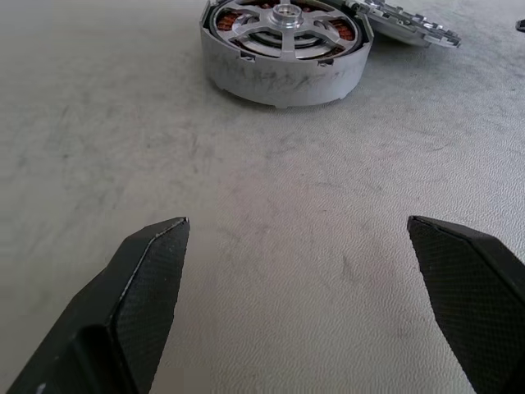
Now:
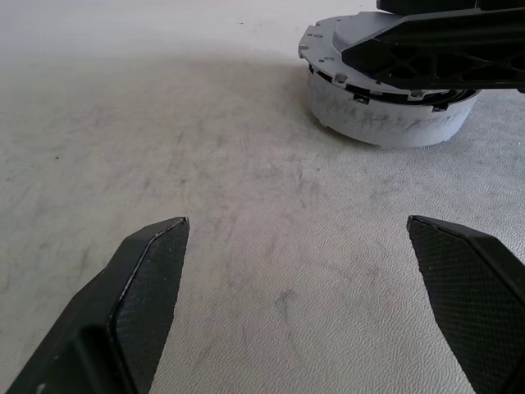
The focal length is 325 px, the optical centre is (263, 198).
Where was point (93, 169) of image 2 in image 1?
out of view
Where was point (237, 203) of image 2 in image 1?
[124, 175]
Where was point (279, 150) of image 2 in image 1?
[174, 117]
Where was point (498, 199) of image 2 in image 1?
[388, 149]
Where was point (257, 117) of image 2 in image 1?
[153, 85]
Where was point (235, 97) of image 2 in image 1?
[130, 65]
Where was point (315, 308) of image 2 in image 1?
[200, 271]
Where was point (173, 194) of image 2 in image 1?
[52, 171]
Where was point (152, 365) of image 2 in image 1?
on the gripper
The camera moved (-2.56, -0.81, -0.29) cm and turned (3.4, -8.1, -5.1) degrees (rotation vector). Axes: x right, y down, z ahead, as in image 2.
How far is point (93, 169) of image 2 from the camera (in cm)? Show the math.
In image 1: out of view, so can't triangulate
Depth ≈ 15.8 cm
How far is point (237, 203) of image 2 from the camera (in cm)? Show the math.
In image 1: (124, 175)
Lens distortion: small
With the camera's turn undone = (124, 175) rotated by (-3.4, 8.1, 5.1) degrees = (177, 185)
Disparity in x = 177 - 237 = -60 px
Pixels from centre = 177 - 263 = -86 px
Depth = (focal length × move right - pixels from centre × move ahead) / disparity = (325 × (-2.56) - (-86) × (-0.29)) / (-60) = (-832 - 24.94) / (-60) = -856.94 / (-60) = 14.3 cm
